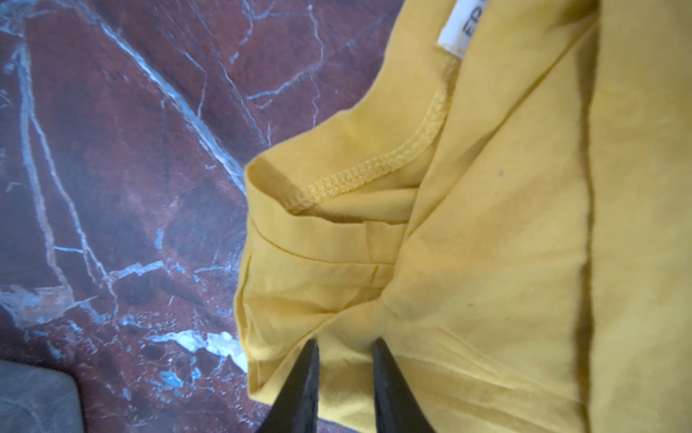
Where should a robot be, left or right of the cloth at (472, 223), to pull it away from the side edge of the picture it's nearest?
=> left
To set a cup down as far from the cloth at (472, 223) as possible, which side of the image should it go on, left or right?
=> left
